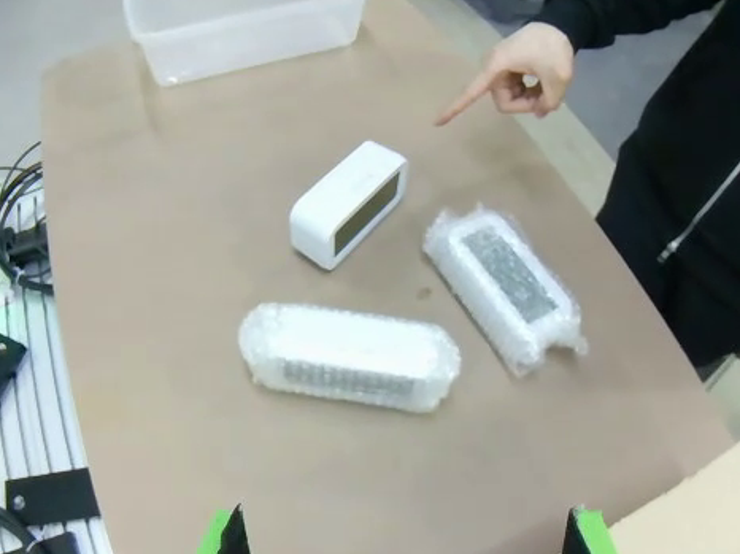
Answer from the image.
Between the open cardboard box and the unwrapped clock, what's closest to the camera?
The open cardboard box.
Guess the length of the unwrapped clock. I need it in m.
~0.142 metres.
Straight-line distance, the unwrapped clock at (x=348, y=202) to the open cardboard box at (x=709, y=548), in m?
~0.427 metres.
